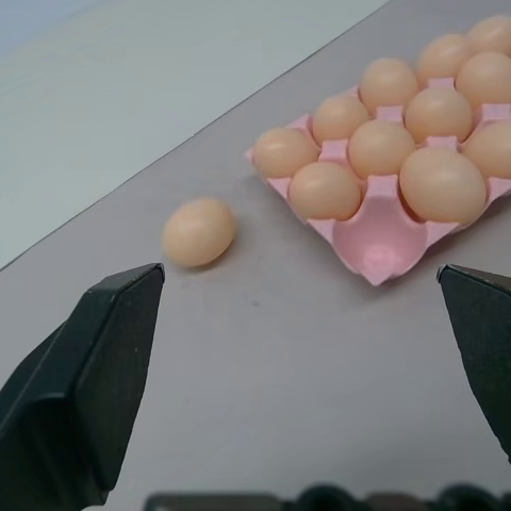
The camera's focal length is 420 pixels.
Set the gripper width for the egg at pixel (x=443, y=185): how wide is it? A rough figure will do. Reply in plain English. Approximately 4cm.
